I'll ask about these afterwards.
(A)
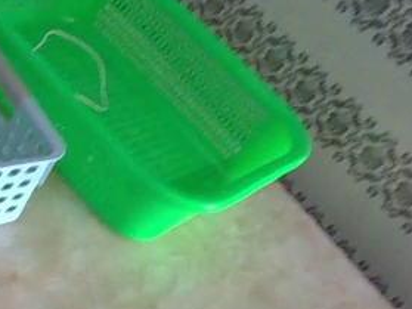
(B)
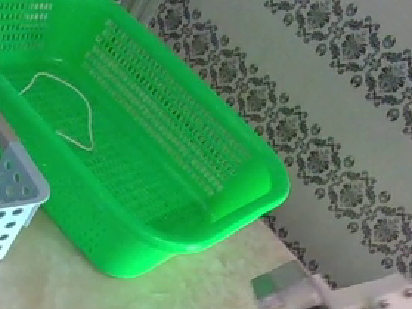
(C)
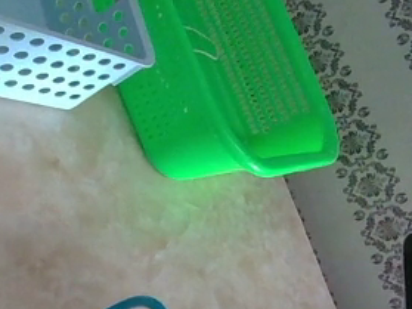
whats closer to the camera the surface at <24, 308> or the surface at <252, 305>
The surface at <24, 308> is nearer the lens.
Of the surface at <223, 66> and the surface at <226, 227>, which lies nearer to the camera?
That's the surface at <226, 227>.
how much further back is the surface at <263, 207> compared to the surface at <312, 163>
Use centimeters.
The surface at <263, 207> is farther by 10.6 centimeters.
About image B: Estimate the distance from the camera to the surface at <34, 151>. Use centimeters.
I'd say 47.8 centimeters.
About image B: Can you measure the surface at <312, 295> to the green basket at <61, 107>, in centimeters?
Around 51.0 centimeters.
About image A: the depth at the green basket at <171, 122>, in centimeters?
67.6 centimeters, roughly.
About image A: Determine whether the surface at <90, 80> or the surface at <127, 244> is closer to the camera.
The surface at <127, 244>, I think.
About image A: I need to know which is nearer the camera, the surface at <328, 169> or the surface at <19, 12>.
The surface at <19, 12>, by the look of it.
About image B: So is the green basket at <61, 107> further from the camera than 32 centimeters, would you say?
Yes
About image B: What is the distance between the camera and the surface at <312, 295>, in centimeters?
21.1 centimeters.
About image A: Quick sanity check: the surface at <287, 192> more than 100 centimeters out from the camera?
No
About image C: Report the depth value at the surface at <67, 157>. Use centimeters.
About 43.4 centimeters from the camera.
